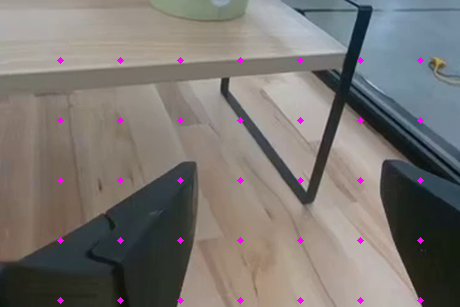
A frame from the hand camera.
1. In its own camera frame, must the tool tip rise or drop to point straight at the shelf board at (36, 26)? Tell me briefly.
Up from the camera's view.
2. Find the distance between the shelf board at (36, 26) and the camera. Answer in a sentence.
I'd estimate 242 millimetres.
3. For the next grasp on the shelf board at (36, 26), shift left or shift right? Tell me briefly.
My answer: left.
